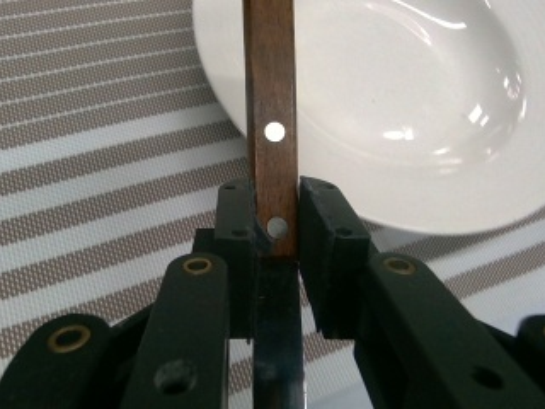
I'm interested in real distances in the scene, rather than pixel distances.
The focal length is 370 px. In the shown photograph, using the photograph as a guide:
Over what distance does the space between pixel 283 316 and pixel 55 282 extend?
0.109 m

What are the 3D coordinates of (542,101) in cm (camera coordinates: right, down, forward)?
(14.3, -5.5, 20.9)

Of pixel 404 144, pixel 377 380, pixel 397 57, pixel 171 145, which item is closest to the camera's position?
pixel 377 380

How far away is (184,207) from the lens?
17.3 cm

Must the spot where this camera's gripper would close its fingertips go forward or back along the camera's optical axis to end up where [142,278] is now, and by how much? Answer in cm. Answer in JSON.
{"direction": "forward", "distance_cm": 4.6}

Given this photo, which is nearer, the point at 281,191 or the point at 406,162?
the point at 281,191

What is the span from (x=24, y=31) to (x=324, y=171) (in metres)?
0.173

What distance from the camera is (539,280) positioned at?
20.8cm

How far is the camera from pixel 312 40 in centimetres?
21.8

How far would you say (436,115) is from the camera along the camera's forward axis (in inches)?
8.61

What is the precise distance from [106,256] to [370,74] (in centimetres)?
17.4

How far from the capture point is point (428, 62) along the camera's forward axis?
0.760 feet

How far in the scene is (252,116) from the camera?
0.348 feet

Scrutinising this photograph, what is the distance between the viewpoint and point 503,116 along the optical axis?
21.1 centimetres

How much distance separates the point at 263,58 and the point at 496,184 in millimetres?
138

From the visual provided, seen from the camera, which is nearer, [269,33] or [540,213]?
[269,33]

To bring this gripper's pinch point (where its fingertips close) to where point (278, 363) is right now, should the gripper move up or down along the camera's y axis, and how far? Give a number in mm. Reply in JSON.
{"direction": "down", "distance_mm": 38}

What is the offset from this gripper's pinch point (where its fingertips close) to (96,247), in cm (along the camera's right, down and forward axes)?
(-7.8, 1.7, 4.5)

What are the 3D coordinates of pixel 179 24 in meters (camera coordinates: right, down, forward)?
(-0.053, -0.103, 0.207)

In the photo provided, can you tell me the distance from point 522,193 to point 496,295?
0.055 m

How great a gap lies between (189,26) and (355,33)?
0.098 metres

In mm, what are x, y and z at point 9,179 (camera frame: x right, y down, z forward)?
(-120, -11, 158)

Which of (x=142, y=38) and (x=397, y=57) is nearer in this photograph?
(x=142, y=38)

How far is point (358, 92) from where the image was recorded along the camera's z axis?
213 millimetres

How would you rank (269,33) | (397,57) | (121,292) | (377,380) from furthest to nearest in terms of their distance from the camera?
(397,57) → (121,292) → (269,33) → (377,380)

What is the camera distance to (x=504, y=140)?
20.1cm

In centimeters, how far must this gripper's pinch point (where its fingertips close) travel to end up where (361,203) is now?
6.0
